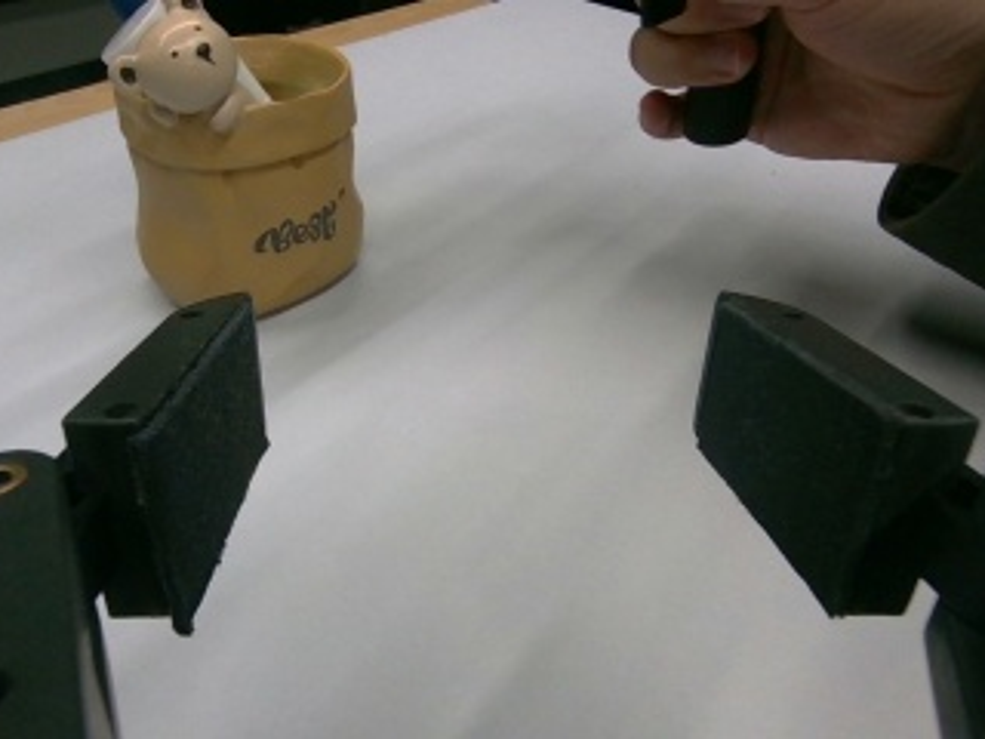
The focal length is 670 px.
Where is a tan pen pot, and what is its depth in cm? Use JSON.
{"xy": [250, 204], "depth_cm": 21.8}
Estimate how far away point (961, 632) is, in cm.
7.1
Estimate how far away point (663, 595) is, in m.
0.173
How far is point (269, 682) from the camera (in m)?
0.154
